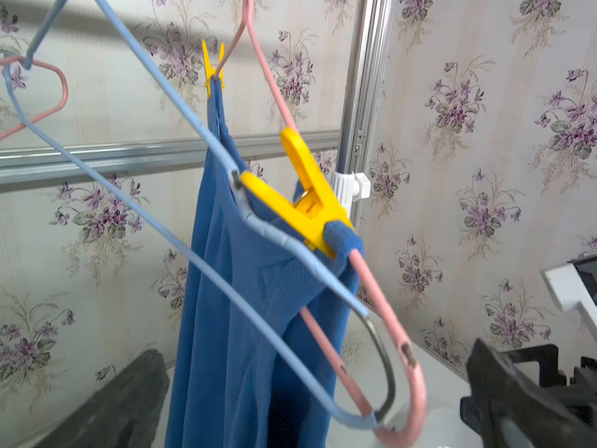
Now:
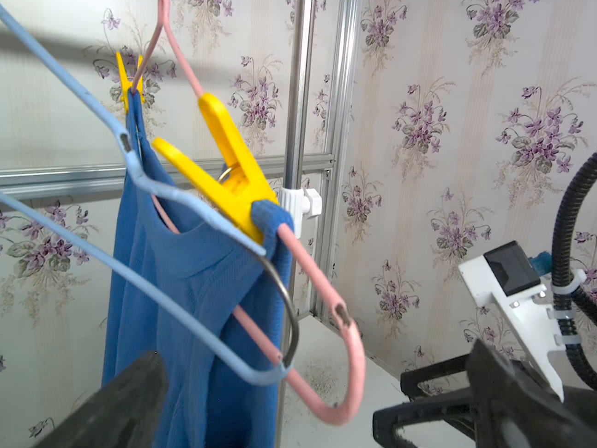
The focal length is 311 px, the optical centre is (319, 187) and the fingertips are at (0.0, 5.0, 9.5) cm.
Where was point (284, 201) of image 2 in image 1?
[337, 185]
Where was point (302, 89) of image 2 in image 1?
[360, 79]
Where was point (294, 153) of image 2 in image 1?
[348, 141]
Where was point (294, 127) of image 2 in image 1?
[350, 116]
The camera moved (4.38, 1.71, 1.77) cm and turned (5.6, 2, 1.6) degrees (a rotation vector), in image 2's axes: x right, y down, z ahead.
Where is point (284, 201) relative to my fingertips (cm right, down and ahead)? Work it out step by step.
Match in image 1: (337, 185)
Lens distortion: small
Corrected for the turn = (337, 185) rotated by (-5.6, -2, -1.6) degrees = (327, 215)
Disparity in x = 327 - 284 = 43 px
Pixels from centre = 327 - 319 = 8 px
Depth = (focal length * move right - pixels from centre * move ahead) / disparity = (311 * 4.38 - 8 * 1.77) / 43 = (1362.18 - 14.16) / 43 = 1348.02 / 43 = 31.3 cm
Right of the camera = (x - centre x) * depth / focal length = (284 - 319) * 31.3 / 311 = -3.5 cm
Down from the camera = (y - centre y) * depth / focal length = (201 - 187) * 31.3 / 311 = 1.4 cm
From the fingertips = (right, down, depth) - fingertips = (-3.5, 1.4, 31.3) - (0.0, 5.0, 9.5) = (-3.5, -3.6, 21.8) cm
Would closing now pinch that exact spot? no
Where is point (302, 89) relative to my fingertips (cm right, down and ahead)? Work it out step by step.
Match in image 1: (360, 79)
Lens distortion: small
Corrected for the turn = (360, 79) rotated by (-5.6, -2, -1.6) degrees = (345, 111)
Disparity in x = 345 - 302 = 43 px
Pixels from centre = 345 - 319 = 26 px
Depth = (focal length * move right - pixels from centre * move ahead) / disparity = (311 * 4.38 - 26 * 1.77) / 43 = (1362.18 - 46.02) / 43 = 1316.16 / 43 = 30.6 cm
Right of the camera: about -1.7 cm
Down from the camera: about -9.0 cm
From the fingertips = (right, down, depth) - fingertips = (-1.7, -9.0, 30.6) - (0.0, 5.0, 9.5) = (-1.7, -14.0, 21.1) cm
Would closing now pinch that exact spot? no
